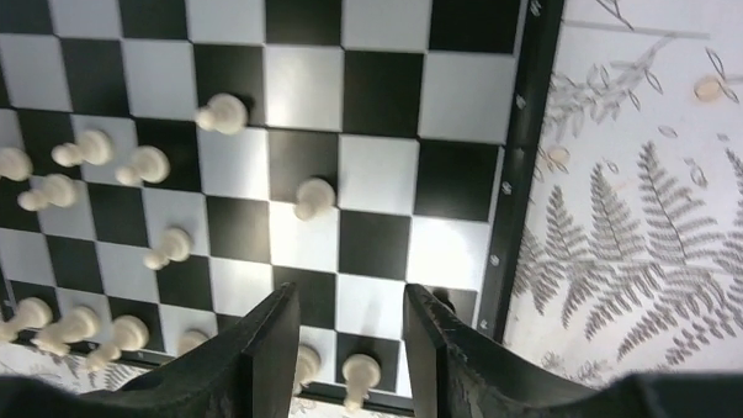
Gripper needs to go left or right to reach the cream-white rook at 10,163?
left
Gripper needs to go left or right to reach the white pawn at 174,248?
left
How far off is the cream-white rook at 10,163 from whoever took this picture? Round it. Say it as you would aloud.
twenty-three centimetres
